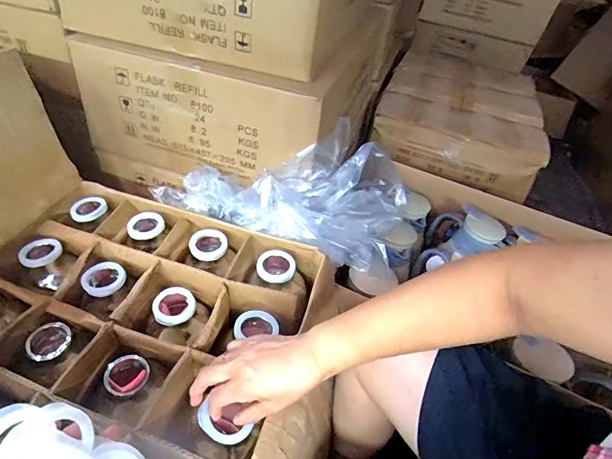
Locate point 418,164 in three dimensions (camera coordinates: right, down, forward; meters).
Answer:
(0.301, -0.174, 1.119)

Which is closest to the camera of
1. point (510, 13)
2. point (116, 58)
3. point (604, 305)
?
point (604, 305)

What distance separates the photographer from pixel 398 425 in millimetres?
516

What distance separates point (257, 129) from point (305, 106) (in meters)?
0.091

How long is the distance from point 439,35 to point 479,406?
5.453 ft

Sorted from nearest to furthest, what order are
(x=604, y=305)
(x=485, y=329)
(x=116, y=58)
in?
(x=604, y=305)
(x=485, y=329)
(x=116, y=58)

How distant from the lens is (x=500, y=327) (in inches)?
14.75

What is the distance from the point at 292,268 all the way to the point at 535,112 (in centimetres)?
107.3

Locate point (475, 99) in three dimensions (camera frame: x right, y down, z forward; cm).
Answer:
(51.7, -39.6, 128.1)

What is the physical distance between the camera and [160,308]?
0.556 metres

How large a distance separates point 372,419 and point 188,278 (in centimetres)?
32.4

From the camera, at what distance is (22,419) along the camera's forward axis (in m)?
0.257

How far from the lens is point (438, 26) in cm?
171.1

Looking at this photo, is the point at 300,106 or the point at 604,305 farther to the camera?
the point at 300,106

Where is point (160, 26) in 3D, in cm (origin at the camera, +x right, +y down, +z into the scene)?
(-23.1, -32.2, 63.9)

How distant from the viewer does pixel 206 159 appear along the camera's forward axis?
728mm

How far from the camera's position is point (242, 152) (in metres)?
0.692

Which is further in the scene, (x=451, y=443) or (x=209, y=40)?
(x=209, y=40)

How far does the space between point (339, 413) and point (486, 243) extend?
497 millimetres

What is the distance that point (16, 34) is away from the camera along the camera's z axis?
0.773 m

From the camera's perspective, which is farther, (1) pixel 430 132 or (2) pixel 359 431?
(1) pixel 430 132

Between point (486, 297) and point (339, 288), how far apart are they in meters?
0.305

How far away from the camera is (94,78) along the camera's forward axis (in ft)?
2.281
